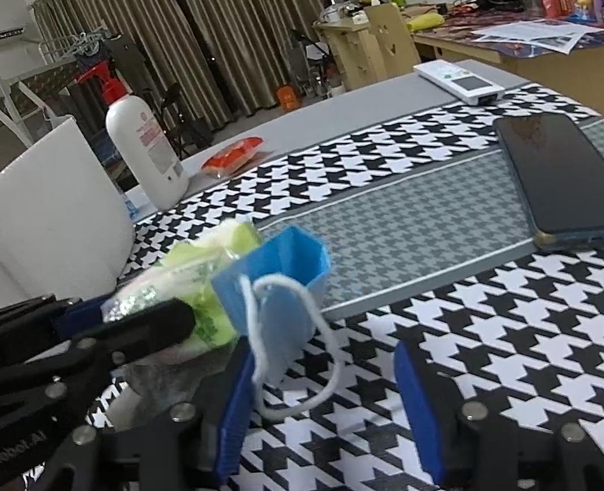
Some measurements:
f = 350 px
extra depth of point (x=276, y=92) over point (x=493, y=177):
3328 mm
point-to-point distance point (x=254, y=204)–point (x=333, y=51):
2680 mm
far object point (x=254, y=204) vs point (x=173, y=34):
point (x=173, y=34)
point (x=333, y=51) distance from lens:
2502 mm
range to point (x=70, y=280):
251 mm
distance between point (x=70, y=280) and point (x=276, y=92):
3709 mm
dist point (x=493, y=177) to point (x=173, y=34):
3914 mm
